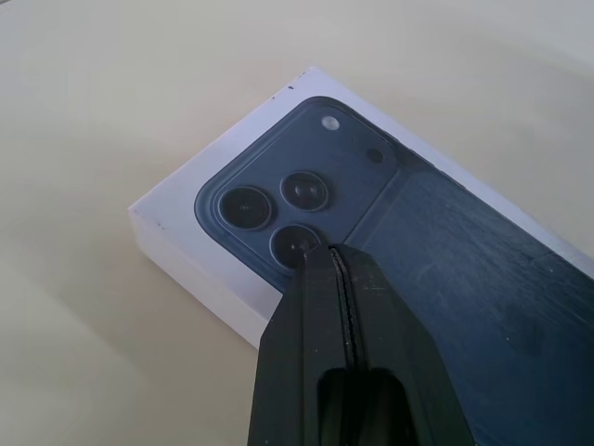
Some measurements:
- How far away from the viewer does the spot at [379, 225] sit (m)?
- Approximately 0.119m
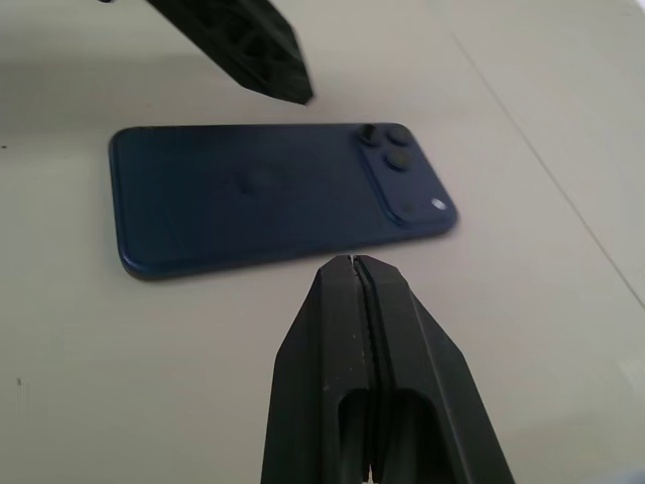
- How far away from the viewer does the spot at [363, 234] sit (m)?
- Approximately 0.186m
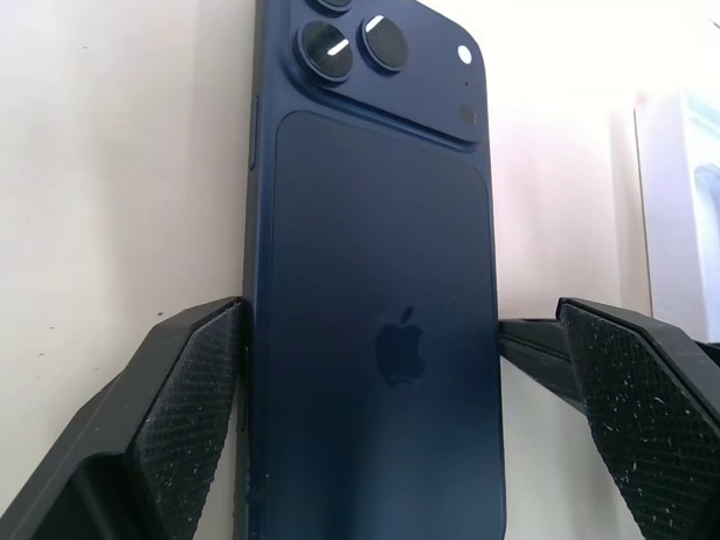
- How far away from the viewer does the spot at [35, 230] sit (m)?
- Approximately 0.091m
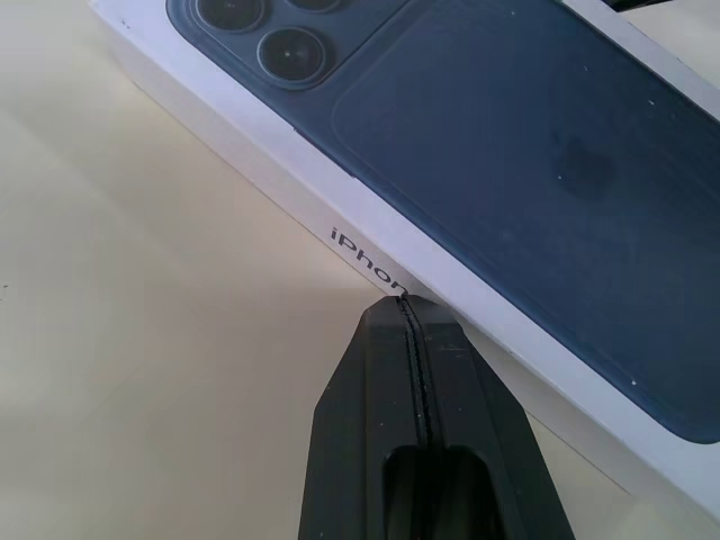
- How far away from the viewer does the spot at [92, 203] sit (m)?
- Approximately 0.106m
